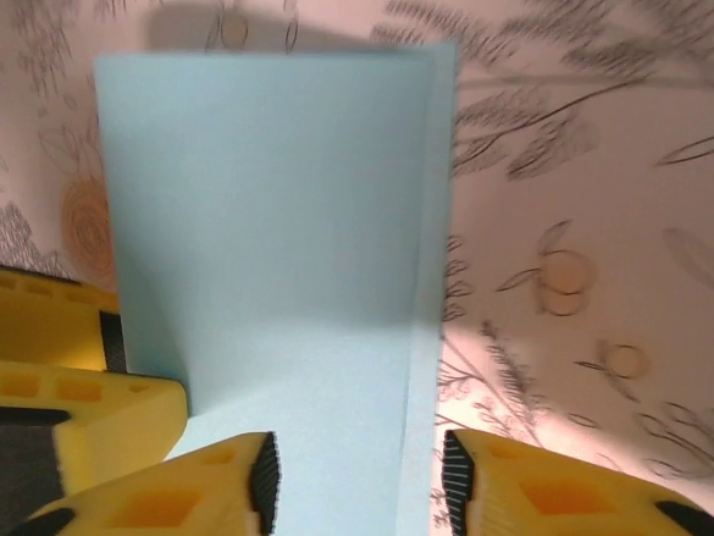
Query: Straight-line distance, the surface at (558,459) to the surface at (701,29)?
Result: 0.072 meters.
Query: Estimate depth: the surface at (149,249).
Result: 0.127 meters.
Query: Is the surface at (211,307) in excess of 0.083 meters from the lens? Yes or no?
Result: Yes.
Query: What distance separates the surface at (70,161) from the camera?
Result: 0.173 meters.
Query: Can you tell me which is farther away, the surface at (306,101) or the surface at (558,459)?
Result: The surface at (306,101).
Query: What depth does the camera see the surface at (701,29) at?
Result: 0.075 meters.
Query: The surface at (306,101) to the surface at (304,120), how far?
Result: 0.004 meters.
